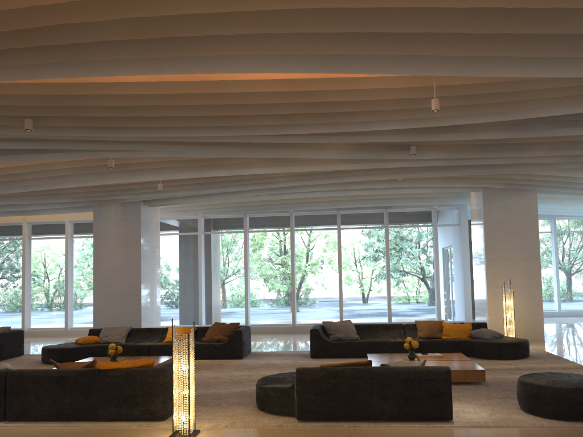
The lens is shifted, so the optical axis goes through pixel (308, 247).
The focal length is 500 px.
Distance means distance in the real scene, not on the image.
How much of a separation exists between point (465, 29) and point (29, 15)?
12.3 ft

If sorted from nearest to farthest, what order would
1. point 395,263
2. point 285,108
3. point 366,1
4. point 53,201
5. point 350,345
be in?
point 366,1, point 285,108, point 350,345, point 53,201, point 395,263

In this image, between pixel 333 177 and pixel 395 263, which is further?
pixel 395 263

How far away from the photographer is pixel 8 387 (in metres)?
5.77

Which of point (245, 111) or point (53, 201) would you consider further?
point (53, 201)

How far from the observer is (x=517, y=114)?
6.35 m

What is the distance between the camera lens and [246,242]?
14.8 metres

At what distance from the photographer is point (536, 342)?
1142 centimetres

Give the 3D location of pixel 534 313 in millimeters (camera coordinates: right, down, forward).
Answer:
(5224, 1531, 11676)

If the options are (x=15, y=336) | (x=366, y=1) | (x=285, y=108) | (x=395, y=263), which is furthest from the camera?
(x=395, y=263)

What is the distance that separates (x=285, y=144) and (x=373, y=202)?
21.2 ft

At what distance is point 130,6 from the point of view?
13.7ft

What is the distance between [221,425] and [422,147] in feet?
17.3

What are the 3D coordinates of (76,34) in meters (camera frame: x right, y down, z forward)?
(-2.03, -1.86, 4.40)

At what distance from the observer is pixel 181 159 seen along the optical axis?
907 cm

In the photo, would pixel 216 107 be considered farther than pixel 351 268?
No

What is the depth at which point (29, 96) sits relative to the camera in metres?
6.14

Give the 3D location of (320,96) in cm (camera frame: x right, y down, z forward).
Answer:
(15, -187, 625)

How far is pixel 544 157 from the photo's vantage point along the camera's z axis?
8844 mm

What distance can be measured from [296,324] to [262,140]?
8.46 meters

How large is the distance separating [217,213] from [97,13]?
427 inches

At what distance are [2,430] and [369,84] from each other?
570cm

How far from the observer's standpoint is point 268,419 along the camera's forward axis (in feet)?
18.4
